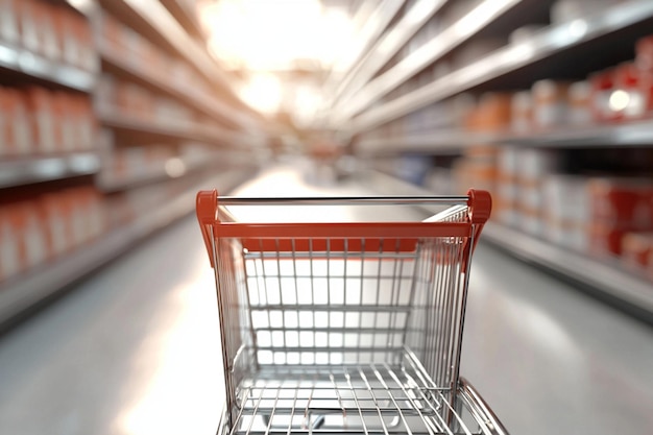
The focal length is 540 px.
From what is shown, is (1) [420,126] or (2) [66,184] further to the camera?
(1) [420,126]

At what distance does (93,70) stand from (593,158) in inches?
123

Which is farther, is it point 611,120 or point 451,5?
point 451,5

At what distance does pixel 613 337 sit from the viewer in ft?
6.23

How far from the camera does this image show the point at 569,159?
3129 mm

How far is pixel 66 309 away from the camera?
7.47 feet

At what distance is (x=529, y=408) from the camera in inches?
53.7

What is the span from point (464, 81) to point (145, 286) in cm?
264

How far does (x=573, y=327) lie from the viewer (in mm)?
2014

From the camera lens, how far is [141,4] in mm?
3836

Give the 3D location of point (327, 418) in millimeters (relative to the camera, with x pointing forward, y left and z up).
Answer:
(1299, -1, -485)

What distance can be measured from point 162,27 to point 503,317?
3.79 meters

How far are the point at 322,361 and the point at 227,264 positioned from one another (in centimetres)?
74

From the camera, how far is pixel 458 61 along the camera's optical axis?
461 cm

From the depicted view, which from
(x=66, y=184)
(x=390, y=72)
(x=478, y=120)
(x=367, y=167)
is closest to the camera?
(x=66, y=184)

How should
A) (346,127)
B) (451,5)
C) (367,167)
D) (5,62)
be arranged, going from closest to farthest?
1. (5,62)
2. (451,5)
3. (367,167)
4. (346,127)

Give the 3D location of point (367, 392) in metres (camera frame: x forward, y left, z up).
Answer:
(1.41, -0.11, -0.46)

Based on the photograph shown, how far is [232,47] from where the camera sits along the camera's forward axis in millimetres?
16219

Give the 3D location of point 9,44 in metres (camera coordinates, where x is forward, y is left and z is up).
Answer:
(2.19, 1.29, 0.70)

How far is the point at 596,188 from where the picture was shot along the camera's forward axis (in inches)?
93.7

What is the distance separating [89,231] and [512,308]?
237 cm

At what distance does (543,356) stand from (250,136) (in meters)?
16.3

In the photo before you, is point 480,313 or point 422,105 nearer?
point 480,313
